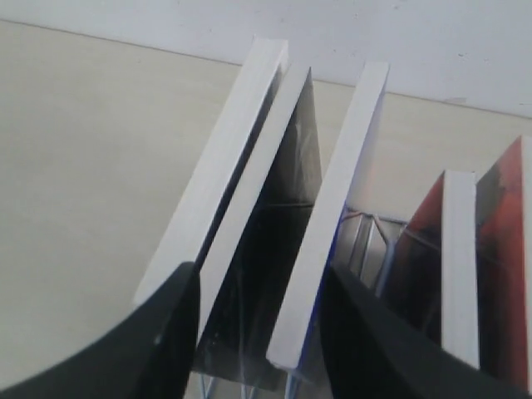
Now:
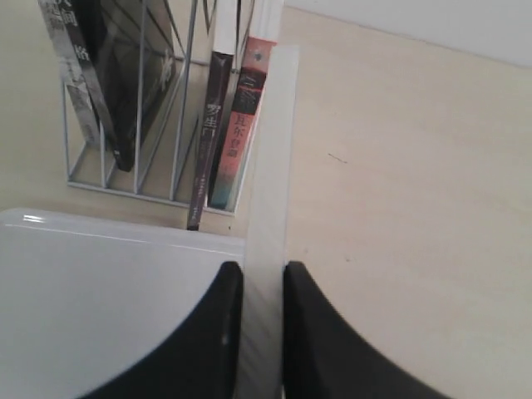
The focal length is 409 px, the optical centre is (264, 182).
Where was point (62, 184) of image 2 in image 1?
out of view
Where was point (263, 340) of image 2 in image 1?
moved
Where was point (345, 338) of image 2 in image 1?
on the gripper
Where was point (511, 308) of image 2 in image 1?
out of view
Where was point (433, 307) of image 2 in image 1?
out of view
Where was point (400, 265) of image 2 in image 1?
out of view
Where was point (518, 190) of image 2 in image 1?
out of view
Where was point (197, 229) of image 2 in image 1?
out of view
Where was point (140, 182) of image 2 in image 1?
out of view
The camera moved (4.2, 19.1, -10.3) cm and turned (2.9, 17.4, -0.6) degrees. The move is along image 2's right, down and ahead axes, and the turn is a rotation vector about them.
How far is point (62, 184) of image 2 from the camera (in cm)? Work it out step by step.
In image 1: out of view, so can't triangulate
Depth ~ 39.3 cm
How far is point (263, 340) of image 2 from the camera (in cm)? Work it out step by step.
In image 1: it moved, so can't triangulate
Depth ~ 9.9 cm
